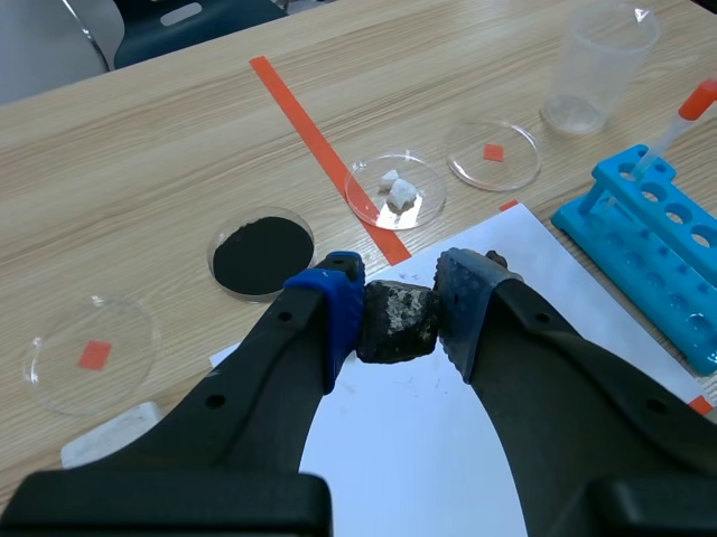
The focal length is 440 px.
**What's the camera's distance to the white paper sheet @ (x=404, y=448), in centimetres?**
~28.7 cm

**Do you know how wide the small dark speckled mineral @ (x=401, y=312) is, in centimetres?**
~2.2 cm

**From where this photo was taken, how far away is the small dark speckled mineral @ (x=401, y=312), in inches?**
~5.0 in

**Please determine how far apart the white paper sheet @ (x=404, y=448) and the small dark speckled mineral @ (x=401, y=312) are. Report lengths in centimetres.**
~19.0 cm

